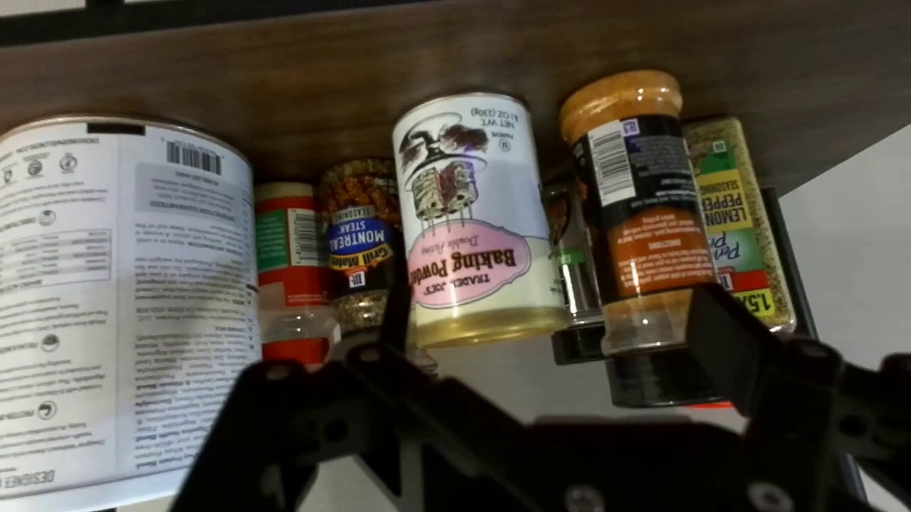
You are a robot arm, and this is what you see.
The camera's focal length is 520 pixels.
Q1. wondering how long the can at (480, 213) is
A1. It's 10.1 centimetres long.

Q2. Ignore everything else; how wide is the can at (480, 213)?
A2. Maybe 6.1 centimetres.

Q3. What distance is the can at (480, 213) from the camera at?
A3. Approximately 20.5 centimetres.

